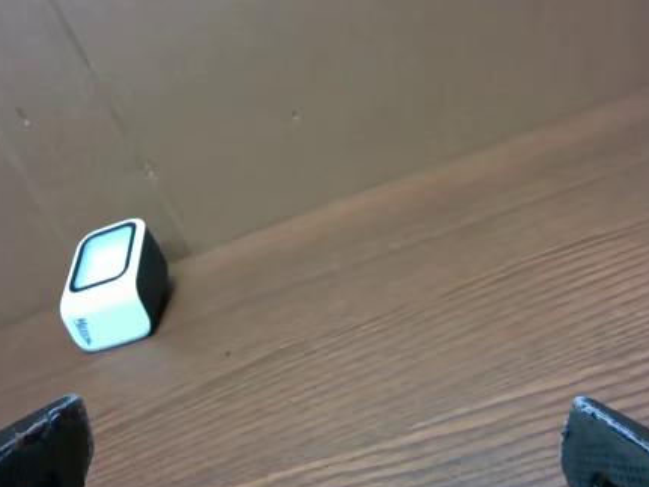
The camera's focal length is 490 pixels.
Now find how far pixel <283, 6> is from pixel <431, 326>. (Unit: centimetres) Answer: ~38.4 centimetres
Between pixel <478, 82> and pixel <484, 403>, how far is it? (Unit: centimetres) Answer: ~42.4 centimetres
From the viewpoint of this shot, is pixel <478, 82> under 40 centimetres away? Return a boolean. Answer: false
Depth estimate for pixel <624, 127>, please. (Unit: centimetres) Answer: ~54.6 centimetres
